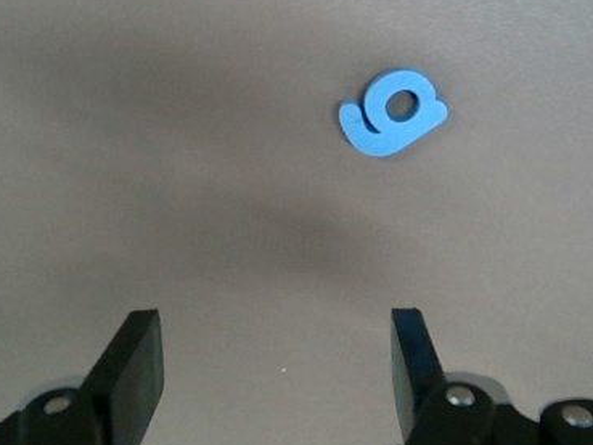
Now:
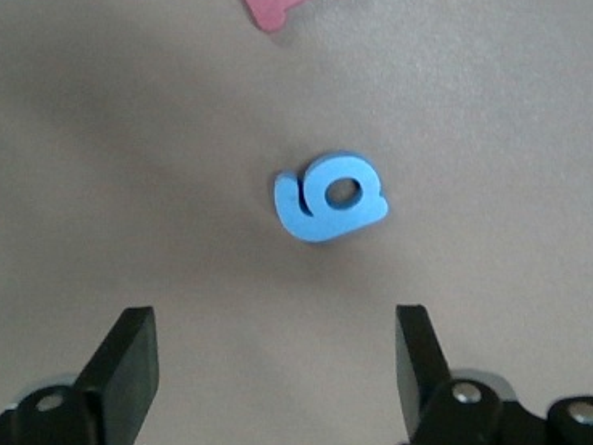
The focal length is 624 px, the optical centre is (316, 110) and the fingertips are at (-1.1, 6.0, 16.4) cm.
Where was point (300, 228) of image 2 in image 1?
[371, 146]
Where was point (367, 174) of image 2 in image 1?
[420, 83]
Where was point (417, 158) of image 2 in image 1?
[464, 58]
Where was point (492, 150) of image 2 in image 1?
[535, 33]
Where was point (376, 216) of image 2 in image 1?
[438, 119]
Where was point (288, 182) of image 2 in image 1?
[350, 107]
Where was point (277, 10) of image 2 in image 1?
out of view
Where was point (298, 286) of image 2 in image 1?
[379, 203]
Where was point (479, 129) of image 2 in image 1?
[518, 16]
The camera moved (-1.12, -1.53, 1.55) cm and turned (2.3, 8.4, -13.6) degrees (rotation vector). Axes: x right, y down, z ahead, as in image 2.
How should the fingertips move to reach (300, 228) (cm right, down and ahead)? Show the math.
Same point in image 1: (371, 146)
Lens distortion: small
Corrected for the turn = (371, 146) rotated by (-2.3, -8.4, 13.6) degrees = (267, 172)
Parallax in y = 172 - 228 = -56 px
Pixels from centre = 172 - 110 = 62 px
Depth = (focal length · move down - pixels from centre · move ahead) / parallax = (624 · (-1.53) - 62 · 1.55) / (-56) = (-954.72 - 96.1) / (-56) = -1050.82 / (-56) = 18.8 cm
Right of the camera = (x - centre x) · depth / focal length = (300 - 316) · 18.8 / 624 = -0.5 cm
Down from the camera = (y - centre y) · depth / focal length = (228 - 110) · 18.8 / 624 = 3.6 cm
Offset = (right, down, depth) - fingertips = (-0.5, 3.6, 18.8) - (-1.1, 6.0, 16.4) = (0.6, -2.4, 2.4) cm
Would closing now pinch that exact spot? no
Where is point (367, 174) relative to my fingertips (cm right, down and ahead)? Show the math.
Same point in image 1: (420, 83)
Lens distortion: small
Corrected for the turn = (420, 83) rotated by (-2.3, -8.4, 13.6) degrees = (329, 122)
Parallax in y = 122 - 174 = -52 px
Pixels from centre = 122 - 110 = 12 px
Depth = (focal length · move down - pixels from centre · move ahead) / parallax = (624 · (-1.53) - 12 · 1.55) / (-52) = (-954.72 - 18.6) / (-52) = -973.32 / (-52) = 18.7 cm
Right of the camera = (x - centre x) · depth / focal length = (367 - 316) · 18.7 / 624 = 1.5 cm
Down from the camera = (y - centre y) · depth / focal length = (174 - 110) · 18.7 / 624 = 1.9 cm
Offset = (right, down, depth) - fingertips = (1.5, 1.9, 18.7) - (-1.1, 6.0, 16.4) = (2.6, -4.1, 2.3) cm
Would closing now pinch that exact spot? no
